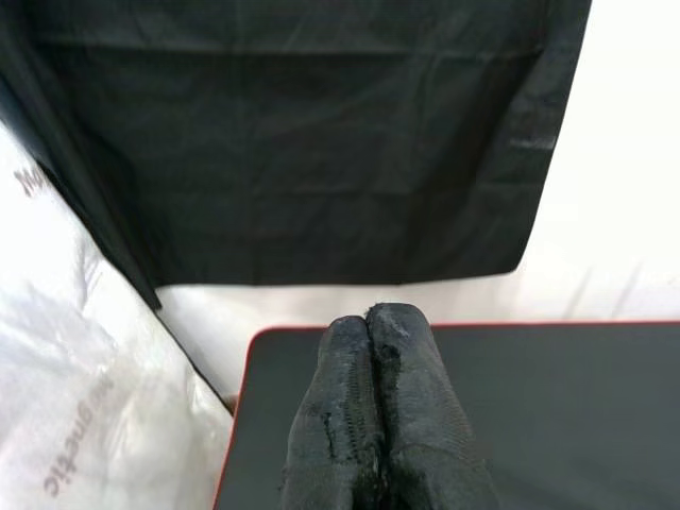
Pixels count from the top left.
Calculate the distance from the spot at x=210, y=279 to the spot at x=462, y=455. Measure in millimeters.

646 mm

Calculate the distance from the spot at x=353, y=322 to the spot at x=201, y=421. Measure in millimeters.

681 mm

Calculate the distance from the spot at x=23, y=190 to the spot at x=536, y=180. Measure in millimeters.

671 mm

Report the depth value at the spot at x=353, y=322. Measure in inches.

3.7 in

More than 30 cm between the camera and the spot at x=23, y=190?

yes

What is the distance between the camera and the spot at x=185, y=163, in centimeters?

54.2 cm

